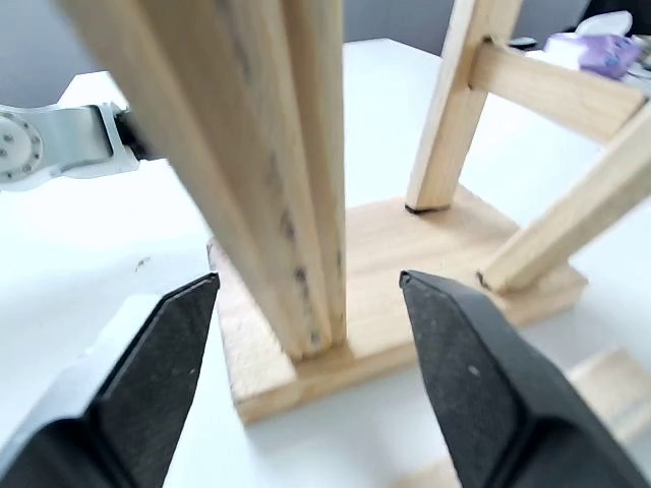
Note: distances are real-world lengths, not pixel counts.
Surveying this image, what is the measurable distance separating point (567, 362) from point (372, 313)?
117 millimetres

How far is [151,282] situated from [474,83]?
26.0 centimetres

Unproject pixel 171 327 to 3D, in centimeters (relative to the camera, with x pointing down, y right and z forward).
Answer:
(1.6, -3.4, 7.2)

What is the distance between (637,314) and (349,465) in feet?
0.702

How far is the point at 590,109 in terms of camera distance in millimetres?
137

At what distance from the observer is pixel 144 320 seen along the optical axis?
0.220 ft

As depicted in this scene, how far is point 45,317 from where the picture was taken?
8.49 inches

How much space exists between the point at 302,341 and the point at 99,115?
0.246 metres

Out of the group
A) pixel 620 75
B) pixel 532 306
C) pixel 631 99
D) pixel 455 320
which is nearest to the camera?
pixel 455 320

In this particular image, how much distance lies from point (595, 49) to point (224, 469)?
80.7cm

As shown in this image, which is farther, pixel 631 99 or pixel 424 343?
pixel 631 99

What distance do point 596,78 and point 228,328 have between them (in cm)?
21.7

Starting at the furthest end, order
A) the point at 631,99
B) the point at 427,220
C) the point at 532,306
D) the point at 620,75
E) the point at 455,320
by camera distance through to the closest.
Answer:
1. the point at 620,75
2. the point at 427,220
3. the point at 532,306
4. the point at 631,99
5. the point at 455,320

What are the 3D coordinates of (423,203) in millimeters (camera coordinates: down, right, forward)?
(-47, 86, 249)

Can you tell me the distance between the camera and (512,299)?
7.53 inches

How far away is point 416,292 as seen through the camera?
0.088 meters

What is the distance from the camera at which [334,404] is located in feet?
0.550

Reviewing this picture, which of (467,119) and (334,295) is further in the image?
(467,119)

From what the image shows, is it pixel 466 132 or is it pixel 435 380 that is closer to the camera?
pixel 435 380

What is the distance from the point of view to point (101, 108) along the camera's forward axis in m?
0.244

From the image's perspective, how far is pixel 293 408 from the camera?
0.549ft

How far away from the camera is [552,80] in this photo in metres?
0.151

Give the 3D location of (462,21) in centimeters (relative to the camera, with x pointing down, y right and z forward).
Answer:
(-13.8, 8.4, 17.7)
